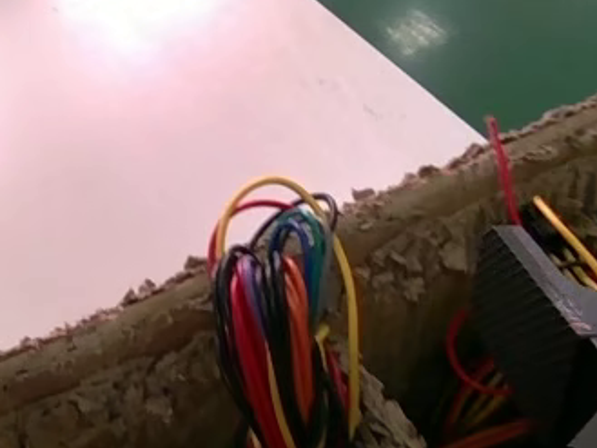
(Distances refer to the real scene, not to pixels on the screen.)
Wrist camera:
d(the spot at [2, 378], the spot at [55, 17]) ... 653 mm
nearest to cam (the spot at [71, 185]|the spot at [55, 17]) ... the spot at [71, 185]
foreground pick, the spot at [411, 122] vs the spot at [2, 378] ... the spot at [2, 378]
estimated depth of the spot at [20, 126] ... 649 mm
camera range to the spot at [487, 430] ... 229 mm
